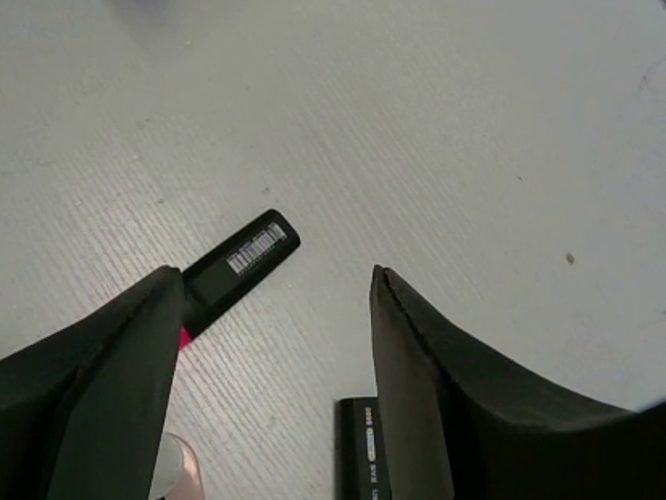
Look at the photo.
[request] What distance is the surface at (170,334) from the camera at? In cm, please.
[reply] The surface at (170,334) has a depth from the camera of 13.6 centimetres.
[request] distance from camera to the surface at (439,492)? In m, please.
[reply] The range from the camera to the surface at (439,492) is 0.080 metres.
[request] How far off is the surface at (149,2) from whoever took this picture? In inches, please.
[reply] Seen from the camera, the surface at (149,2) lies at a depth of 12.8 inches.
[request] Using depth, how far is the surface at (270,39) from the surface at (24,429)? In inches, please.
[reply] The straight-line distance between the surface at (270,39) and the surface at (24,429) is 12.3 inches.
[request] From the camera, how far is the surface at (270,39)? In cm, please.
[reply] Seen from the camera, the surface at (270,39) lies at a depth of 34.7 centimetres.
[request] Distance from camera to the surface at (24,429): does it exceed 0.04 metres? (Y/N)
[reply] Y
